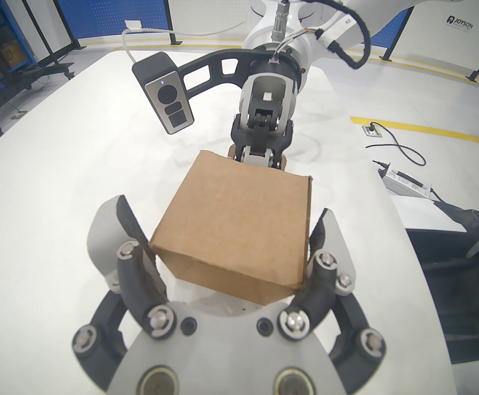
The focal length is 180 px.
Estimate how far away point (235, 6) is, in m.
1.998
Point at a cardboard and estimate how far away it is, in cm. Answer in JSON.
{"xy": [233, 229], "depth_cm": 9.7}
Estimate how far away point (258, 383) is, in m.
0.045
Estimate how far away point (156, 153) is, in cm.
24.7
